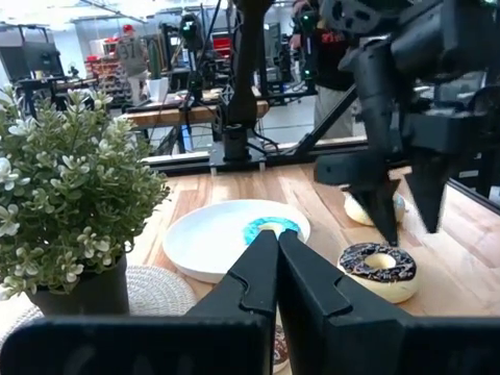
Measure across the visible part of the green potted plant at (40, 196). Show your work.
Real size ≈ 15.6 cm
Endpoints: (35, 303), (45, 103)
Apparent size = √((45 − 35)² + (303 − 103)²) = 200 px
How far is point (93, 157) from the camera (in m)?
0.23
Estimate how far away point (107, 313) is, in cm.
29.9
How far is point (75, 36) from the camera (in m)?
3.63
